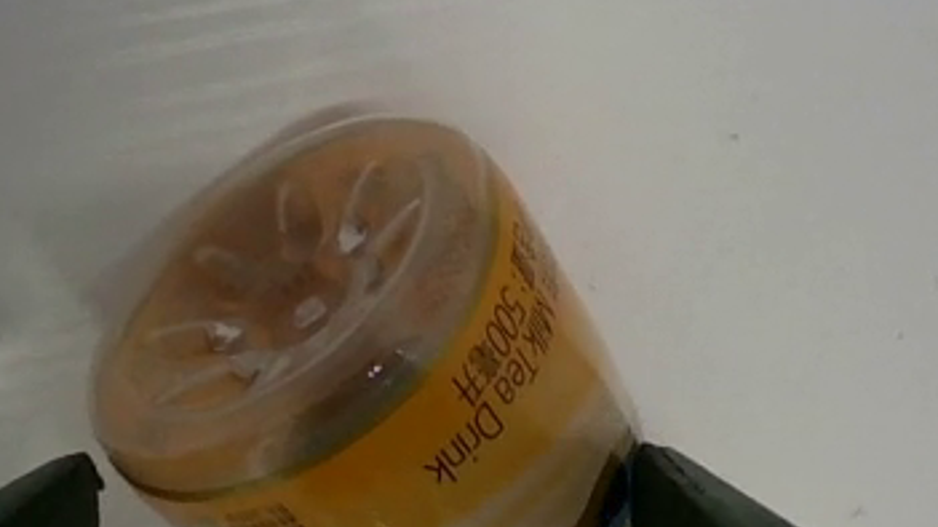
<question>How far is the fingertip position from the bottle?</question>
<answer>~0.030 m</answer>
